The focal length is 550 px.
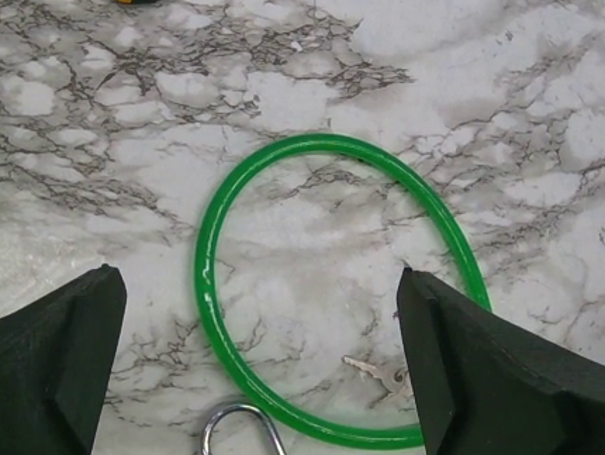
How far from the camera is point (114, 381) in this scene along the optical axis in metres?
0.311

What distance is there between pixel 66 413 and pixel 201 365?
22.3 cm

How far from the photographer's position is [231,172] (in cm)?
35.0

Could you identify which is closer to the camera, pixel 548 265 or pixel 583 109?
pixel 548 265

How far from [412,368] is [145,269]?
22.1 centimetres

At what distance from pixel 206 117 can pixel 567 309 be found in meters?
0.305

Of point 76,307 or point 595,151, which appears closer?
point 76,307

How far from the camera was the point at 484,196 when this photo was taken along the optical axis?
0.414 m

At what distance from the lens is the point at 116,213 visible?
323 mm

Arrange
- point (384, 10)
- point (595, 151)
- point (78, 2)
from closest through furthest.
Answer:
point (78, 2), point (384, 10), point (595, 151)

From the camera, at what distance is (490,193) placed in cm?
41.7

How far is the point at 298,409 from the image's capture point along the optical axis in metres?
0.345

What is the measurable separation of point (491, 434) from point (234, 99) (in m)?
0.303

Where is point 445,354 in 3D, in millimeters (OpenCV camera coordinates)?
(28, 25, 111)

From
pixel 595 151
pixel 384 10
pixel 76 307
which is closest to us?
pixel 76 307

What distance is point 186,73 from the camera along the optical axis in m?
0.349

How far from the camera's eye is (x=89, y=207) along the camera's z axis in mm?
318

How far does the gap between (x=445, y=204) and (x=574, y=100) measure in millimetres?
162

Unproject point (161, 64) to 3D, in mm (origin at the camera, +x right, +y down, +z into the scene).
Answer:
(-90, -103, 344)

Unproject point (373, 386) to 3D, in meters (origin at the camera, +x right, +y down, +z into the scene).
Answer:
(0.046, 0.104, 0.364)

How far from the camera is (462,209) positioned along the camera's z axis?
1.332 ft

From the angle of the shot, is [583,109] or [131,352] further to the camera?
[583,109]

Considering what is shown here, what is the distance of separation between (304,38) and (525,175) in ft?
0.656
